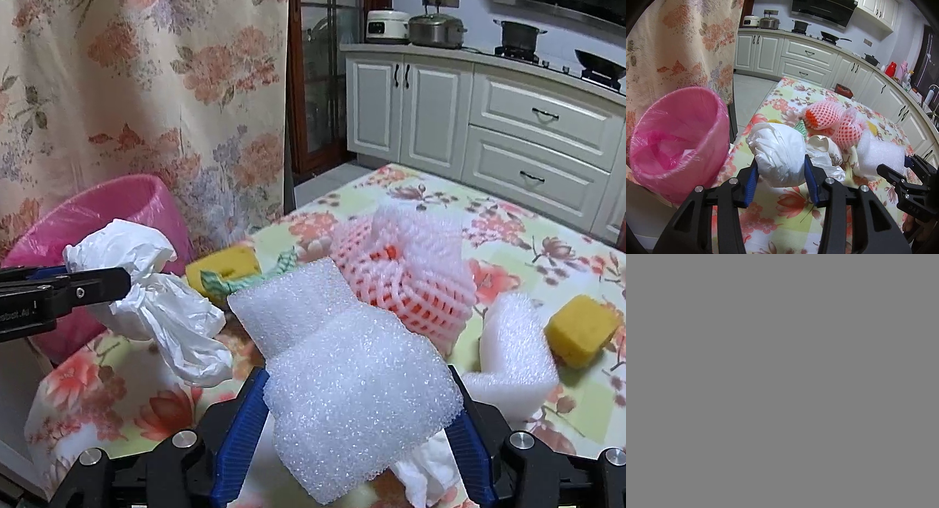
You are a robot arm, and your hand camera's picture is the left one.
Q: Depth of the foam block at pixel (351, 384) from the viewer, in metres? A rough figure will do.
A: 0.09
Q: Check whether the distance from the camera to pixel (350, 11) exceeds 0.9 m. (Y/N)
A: Y.
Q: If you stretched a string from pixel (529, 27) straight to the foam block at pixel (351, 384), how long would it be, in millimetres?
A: 1895
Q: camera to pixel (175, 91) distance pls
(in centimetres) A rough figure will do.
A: 48
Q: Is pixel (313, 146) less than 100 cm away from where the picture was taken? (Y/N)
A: N.
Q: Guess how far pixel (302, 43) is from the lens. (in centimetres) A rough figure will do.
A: 166
